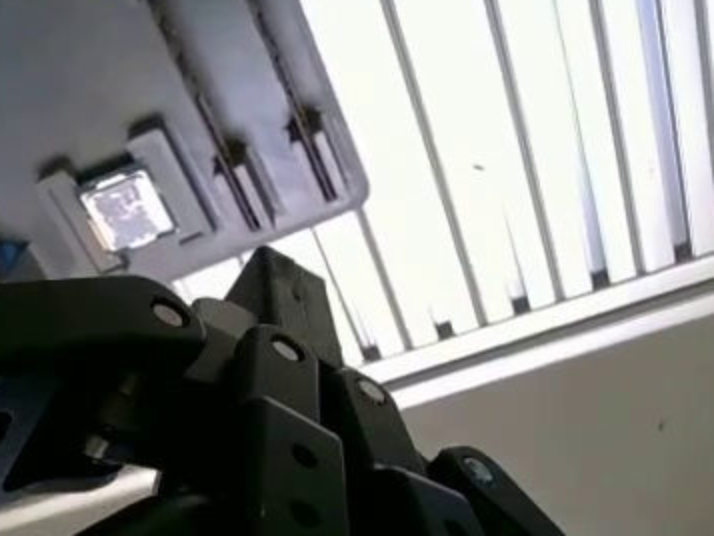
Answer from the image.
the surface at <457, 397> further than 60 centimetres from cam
no
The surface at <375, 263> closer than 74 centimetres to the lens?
yes
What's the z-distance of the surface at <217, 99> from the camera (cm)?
34.0
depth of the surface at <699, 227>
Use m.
0.403
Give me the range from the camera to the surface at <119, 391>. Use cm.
10.3
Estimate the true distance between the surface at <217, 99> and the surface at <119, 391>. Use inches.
10.0
